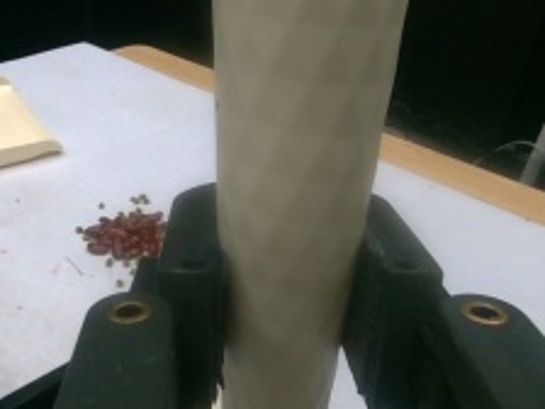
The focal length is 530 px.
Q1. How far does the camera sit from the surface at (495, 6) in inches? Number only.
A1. 65.1

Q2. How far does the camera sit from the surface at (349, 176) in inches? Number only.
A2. 2.9

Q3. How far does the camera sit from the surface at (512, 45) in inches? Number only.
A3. 64.4

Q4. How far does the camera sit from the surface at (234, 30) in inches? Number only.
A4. 2.6

